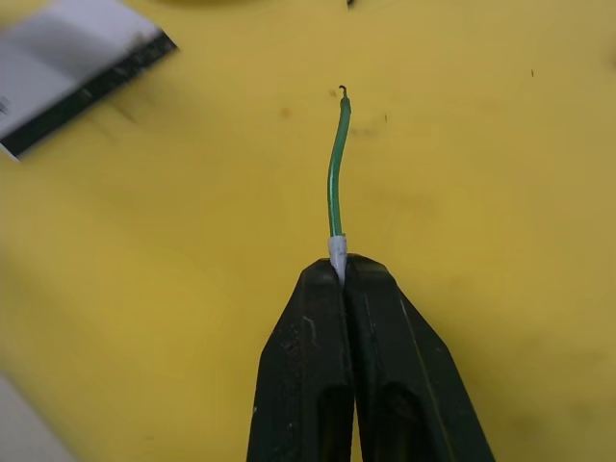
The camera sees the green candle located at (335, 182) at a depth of 11 cm.
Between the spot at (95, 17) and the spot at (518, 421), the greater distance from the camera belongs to the spot at (95, 17).
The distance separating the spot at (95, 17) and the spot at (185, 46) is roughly 5 cm.
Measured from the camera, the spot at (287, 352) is 7 cm away.
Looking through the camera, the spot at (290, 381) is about 6 cm away.
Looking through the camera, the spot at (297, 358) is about 6 cm away.
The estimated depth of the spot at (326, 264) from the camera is 9 cm.
